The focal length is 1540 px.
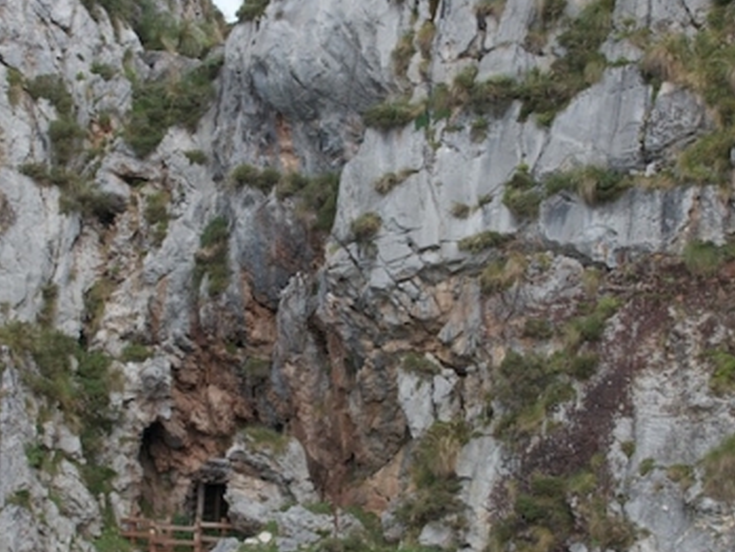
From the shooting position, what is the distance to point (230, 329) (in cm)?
4196

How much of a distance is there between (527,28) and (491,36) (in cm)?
97

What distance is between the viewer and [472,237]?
37.1m

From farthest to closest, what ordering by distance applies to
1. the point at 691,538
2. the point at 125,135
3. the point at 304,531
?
the point at 125,135
the point at 304,531
the point at 691,538

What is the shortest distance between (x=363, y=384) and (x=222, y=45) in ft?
48.1

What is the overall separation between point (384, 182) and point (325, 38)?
5.00 m

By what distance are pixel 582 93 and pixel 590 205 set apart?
115 inches

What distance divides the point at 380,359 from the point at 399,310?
4.42 feet

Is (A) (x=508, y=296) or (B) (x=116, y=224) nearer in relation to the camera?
(A) (x=508, y=296)

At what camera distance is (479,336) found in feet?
119

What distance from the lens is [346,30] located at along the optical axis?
40831mm

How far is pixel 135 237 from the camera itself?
44.1 m

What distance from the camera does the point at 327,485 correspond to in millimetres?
39827

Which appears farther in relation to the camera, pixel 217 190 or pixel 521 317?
pixel 217 190

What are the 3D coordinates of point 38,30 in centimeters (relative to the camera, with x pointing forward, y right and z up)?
(4527, -975, 729)

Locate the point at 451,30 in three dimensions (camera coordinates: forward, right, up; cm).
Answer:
(3930, 212, 622)

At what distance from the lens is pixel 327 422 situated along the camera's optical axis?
131ft

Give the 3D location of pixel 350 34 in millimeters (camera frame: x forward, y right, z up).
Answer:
(40774, -456, 6371)

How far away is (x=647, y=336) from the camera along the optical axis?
3388cm

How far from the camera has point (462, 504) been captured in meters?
34.4

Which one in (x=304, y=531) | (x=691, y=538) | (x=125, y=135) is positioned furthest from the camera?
(x=125, y=135)

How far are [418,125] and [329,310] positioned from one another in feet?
16.9

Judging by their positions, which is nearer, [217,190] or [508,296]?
[508,296]
